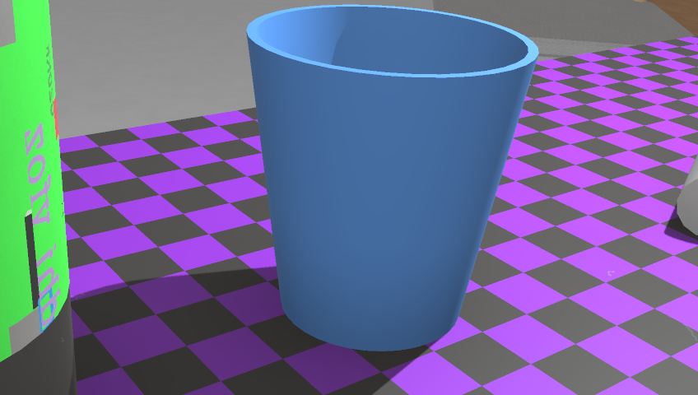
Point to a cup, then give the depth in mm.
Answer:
(382, 161), 237 mm

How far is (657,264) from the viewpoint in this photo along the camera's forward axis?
0.339 meters

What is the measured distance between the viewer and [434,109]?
230 millimetres

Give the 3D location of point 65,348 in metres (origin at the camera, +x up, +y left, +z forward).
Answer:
(-0.037, 0.069, 0.216)

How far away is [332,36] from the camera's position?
29.8 cm

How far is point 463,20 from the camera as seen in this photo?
0.961 feet

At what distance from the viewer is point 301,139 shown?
24.3cm

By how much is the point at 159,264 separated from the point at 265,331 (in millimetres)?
57

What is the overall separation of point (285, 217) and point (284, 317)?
4.1 cm

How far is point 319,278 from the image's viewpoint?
264 mm

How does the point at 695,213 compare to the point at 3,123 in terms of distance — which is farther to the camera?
the point at 695,213

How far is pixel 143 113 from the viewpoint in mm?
2335

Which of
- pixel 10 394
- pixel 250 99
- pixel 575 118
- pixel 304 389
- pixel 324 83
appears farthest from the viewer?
pixel 250 99

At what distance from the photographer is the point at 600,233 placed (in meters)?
0.362

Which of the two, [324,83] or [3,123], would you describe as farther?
[324,83]

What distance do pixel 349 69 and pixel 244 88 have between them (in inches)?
94.71

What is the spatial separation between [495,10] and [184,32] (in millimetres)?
1809

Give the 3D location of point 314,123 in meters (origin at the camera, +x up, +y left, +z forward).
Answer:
(0.020, 0.009, 0.238)
